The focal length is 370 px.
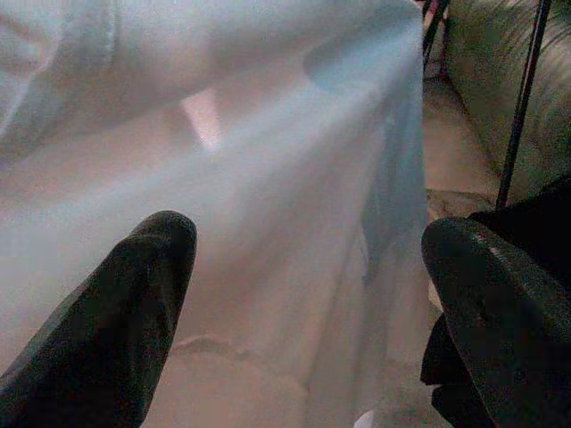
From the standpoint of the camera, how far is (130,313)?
6.2cm

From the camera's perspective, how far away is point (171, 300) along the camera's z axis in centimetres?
8.4

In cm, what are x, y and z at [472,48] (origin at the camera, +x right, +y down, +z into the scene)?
(44.6, -40.3, 86.5)

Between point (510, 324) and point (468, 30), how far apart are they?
3.307ft

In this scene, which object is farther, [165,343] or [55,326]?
[165,343]

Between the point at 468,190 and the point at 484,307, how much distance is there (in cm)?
88.8

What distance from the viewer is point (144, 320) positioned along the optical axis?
0.069 m

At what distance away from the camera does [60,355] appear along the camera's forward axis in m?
0.053

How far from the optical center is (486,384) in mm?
75

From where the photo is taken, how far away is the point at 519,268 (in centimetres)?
6.8

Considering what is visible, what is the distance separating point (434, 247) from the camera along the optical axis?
0.315 feet

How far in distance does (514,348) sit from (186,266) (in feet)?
0.241

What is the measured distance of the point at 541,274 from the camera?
2.63 inches

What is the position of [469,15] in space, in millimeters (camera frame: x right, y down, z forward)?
(435, -479, 856)

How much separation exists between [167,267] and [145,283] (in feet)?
0.037

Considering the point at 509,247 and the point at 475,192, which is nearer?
the point at 509,247

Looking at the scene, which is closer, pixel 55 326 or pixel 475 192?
pixel 55 326
